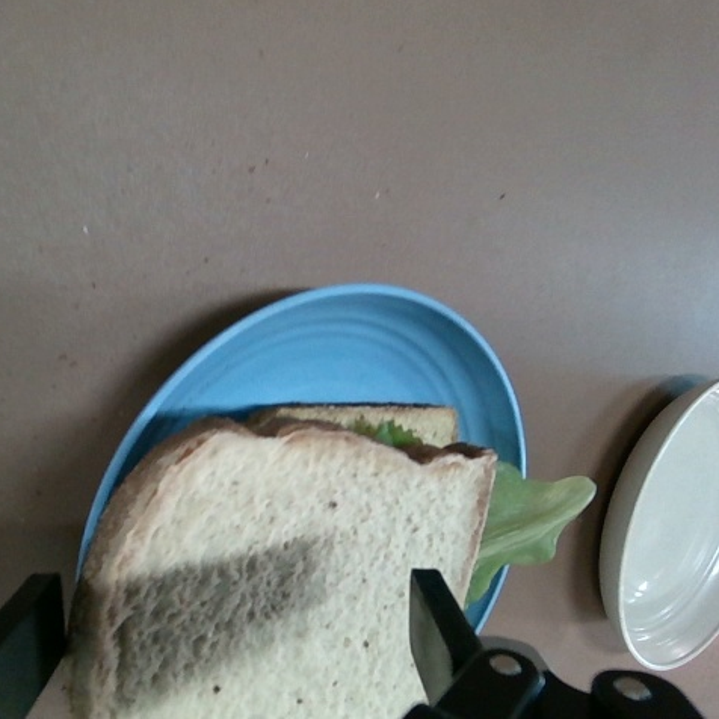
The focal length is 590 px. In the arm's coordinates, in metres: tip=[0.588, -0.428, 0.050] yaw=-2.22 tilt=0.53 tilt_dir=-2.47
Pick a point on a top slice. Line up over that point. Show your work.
Top slice: at (274, 583)
Spot straight below the gripper: (235, 579)
Offset right in the picture ≈ 0.013 m
Offset up in the picture ≈ -0.006 m
Picture right, in the arm's axes = (cos(yaw), sin(yaw)) = (cos(-2.22), sin(-2.22)) = (-0.605, -0.797)
Picture up, in the arm's axes = (-sin(yaw), cos(yaw)) = (0.797, -0.605)
Move = offset right · picture right + offset up · picture up = 0.013 · (-0.605, -0.797) + (-0.006) · (0.797, -0.605) = (-0.013, -0.007) m
Target = tip + move = (0.588, -0.428) + (-0.013, -0.007) = (0.575, -0.435) m
Distance to move = √((-0.013)² + (-0.007)²) = 0.015 m
Lined up already (within 0.02 m)? 0.015 < 0.02, so yes
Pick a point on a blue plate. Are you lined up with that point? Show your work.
Blue plate: at (363, 348)
Spot straight below the gripper: (235, 579)
Offset right in the picture ≈ 0.080 m
Offset up in the picture ≈ 0.052 m
Picture right, in the arm's axes = (cos(yaw), sin(yaw)) = (cos(-2.22), sin(-2.22)) = (-0.605, -0.797)
Picture up, in the arm's axes = (-sin(yaw), cos(yaw)) = (0.797, -0.605)
Move = offset right · picture right + offset up · picture up = 0.080 · (-0.605, -0.797) + 0.052 · (0.797, -0.605) = (-0.007, -0.095) m
Target = tip + move = (0.588, -0.428) + (-0.007, -0.095) = (0.581, -0.523) m
Distance to move = √((-0.007)² + (-0.095)²) = 0.095 m
Lined up (within 0.02 m)? 0.095 ≥ 0.02, so no
